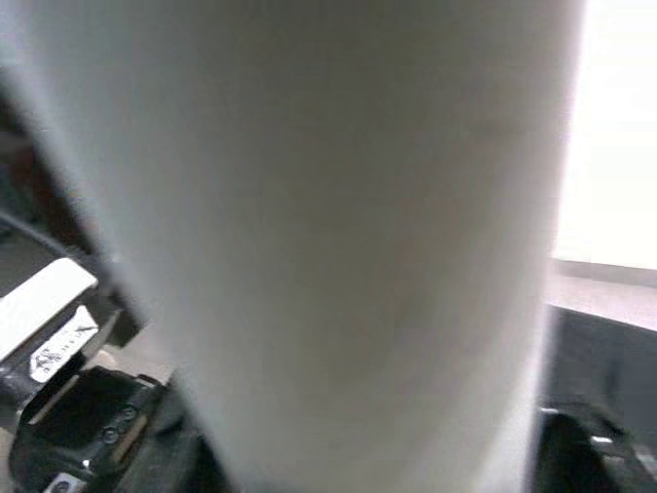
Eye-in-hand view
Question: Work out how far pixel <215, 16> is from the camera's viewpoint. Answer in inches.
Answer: 1.4 in.

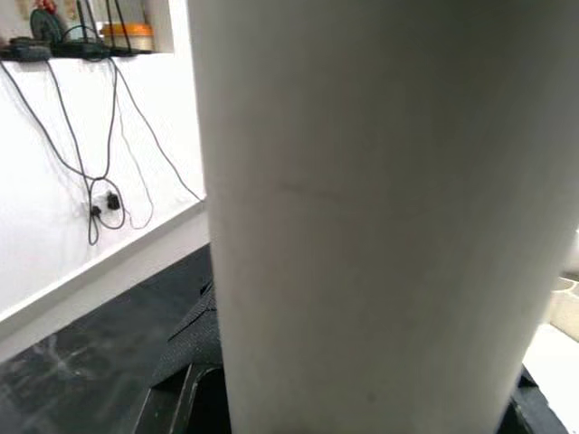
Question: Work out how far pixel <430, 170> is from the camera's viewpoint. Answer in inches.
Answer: 1.6 in.

